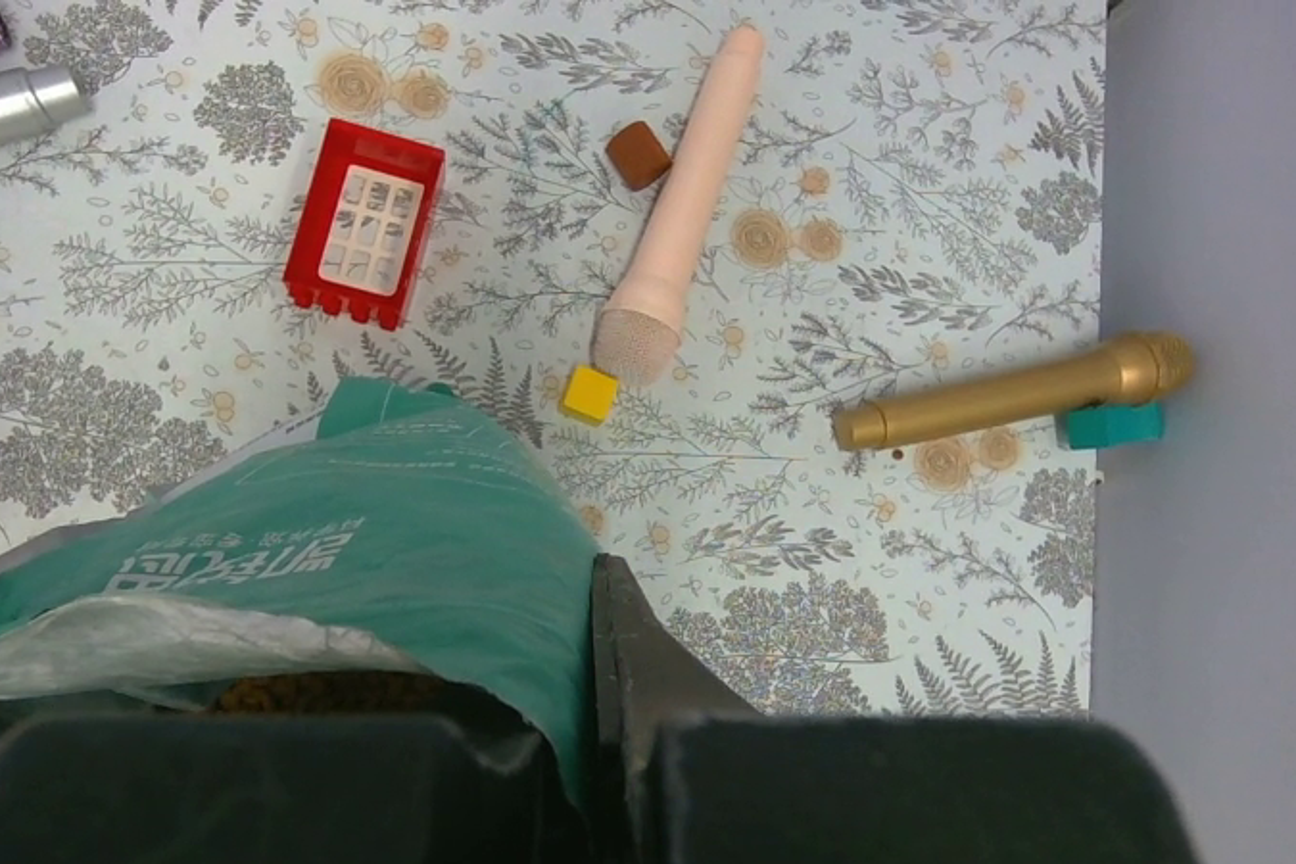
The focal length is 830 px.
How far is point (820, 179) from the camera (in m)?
0.533
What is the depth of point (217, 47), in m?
0.474
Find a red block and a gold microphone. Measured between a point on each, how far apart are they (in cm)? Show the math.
Red block: pixel (377, 177), depth ≈ 48.0 cm
Gold microphone: pixel (1135, 369), depth ≈ 51.1 cm
Offset across the image ≈ 47.4 cm
Depth offset = 51.1 - 48.0 = 3.1 cm
Distance = √(offset across the image² + depth offset²) = √(47.4² + 3.1²) = 47.5 cm
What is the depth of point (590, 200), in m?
0.504
